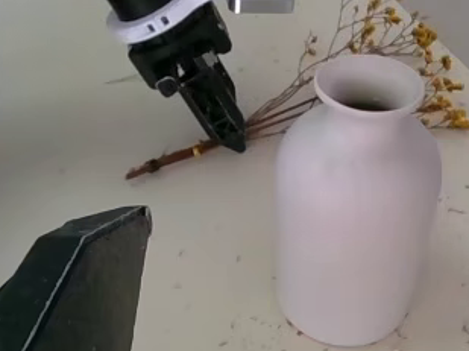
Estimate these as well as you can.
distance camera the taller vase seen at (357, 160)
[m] ~0.241 m.
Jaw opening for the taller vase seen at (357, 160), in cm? ~7.0 cm.
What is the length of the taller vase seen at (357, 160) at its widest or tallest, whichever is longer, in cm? ~14.4 cm.
